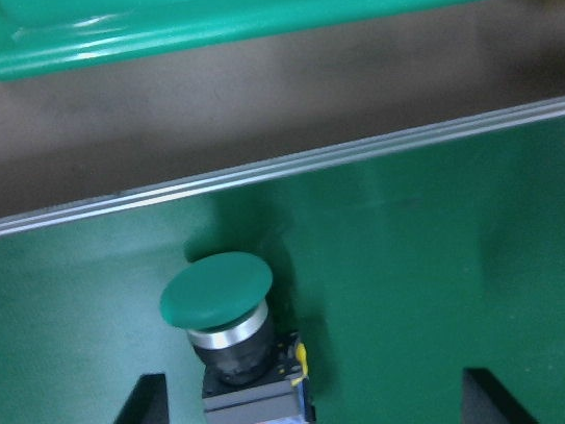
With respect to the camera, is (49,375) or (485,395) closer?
(485,395)

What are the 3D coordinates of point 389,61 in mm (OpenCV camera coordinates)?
(49, -68, 221)

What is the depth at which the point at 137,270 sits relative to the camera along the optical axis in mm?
179

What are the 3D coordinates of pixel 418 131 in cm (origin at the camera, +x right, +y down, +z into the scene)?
(4.9, -2.9, 17.5)

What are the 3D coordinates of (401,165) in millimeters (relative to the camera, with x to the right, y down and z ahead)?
(41, -16, 167)

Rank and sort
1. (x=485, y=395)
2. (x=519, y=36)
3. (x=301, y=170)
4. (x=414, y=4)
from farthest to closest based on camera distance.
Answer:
(x=519, y=36) > (x=414, y=4) > (x=301, y=170) > (x=485, y=395)

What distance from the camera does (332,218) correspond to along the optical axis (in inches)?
6.80

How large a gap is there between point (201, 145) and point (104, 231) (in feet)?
0.247

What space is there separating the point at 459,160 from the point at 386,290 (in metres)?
0.053

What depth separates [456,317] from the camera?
184 millimetres

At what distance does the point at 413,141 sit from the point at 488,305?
2.71 inches

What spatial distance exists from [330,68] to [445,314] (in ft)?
0.387

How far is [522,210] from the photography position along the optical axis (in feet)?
0.561

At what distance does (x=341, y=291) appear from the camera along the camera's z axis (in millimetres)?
181

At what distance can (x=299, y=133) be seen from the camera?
0.231 m

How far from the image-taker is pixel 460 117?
0.229m

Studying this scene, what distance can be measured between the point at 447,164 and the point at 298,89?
0.086 m

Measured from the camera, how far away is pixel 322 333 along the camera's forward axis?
0.612 feet

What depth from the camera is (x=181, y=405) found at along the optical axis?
196 mm

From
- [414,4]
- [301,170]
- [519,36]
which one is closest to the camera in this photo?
[301,170]

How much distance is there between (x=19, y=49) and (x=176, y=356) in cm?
14.2

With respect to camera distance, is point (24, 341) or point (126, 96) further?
point (126, 96)

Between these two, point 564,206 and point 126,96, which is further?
point 126,96
